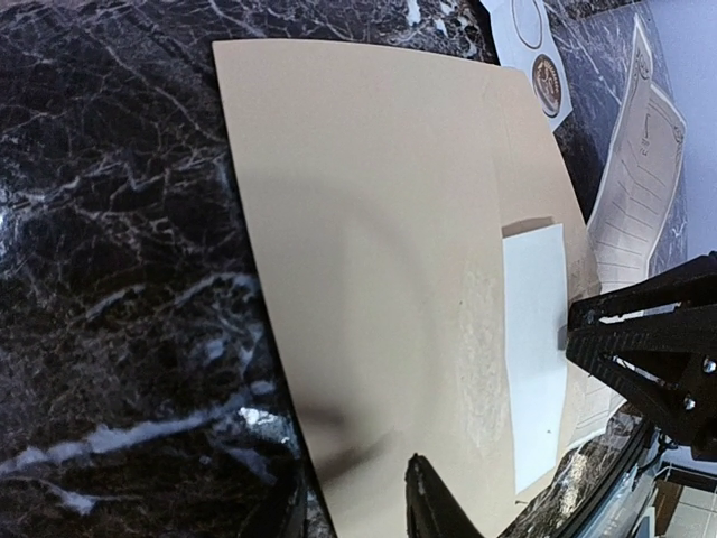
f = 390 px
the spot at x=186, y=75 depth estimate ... 74 millimetres
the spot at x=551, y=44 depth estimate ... 159 millimetres
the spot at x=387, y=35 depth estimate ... 104 millimetres
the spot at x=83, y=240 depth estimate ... 65 millimetres
